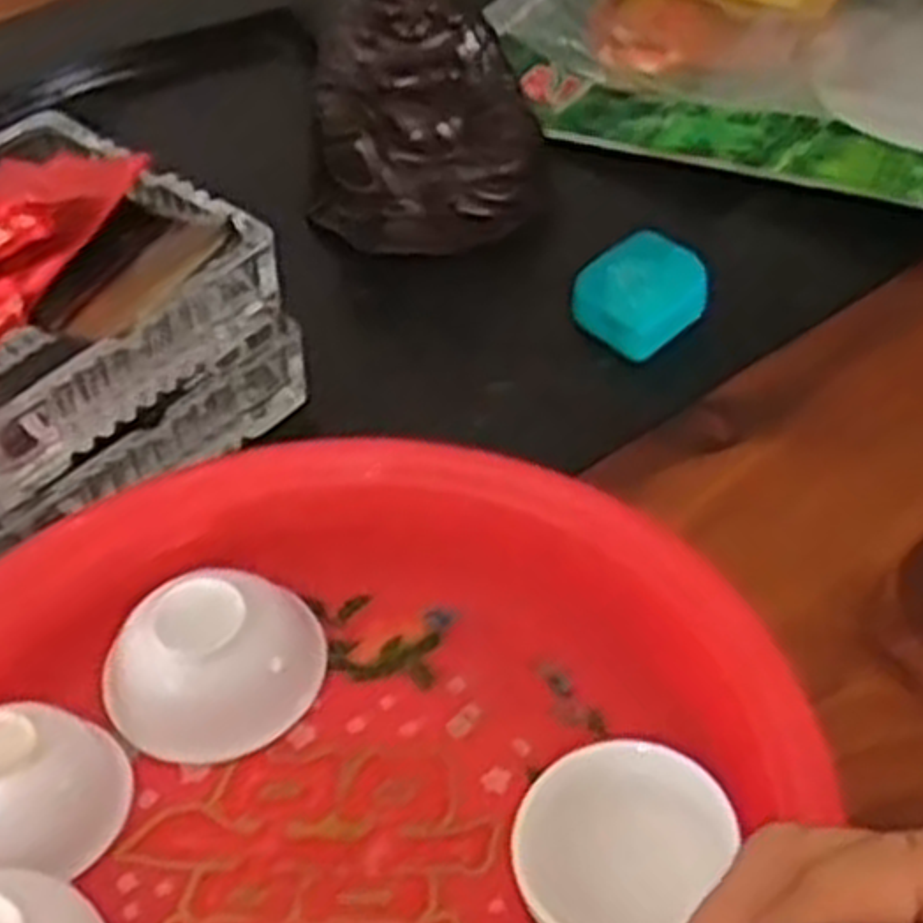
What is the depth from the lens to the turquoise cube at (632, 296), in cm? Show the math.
Edge pixels: (588, 335), (695, 252)
Physical size across the view ~ 5.0 cm
Size in the image = sqrt((695 - 588)**2 + (335 - 252)**2) = 135 px
Focal length ~ 1390 px
Depth = focal length * physical size / size in the image = 1390 * 5.0 / 135 = 51.5 cm
